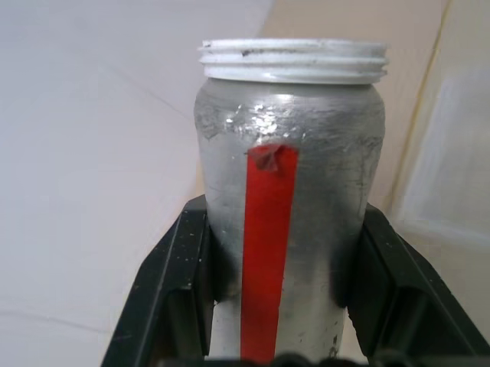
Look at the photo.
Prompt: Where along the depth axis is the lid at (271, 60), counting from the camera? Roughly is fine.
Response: 6 centimetres.

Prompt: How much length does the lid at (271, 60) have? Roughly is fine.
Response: 4 centimetres.

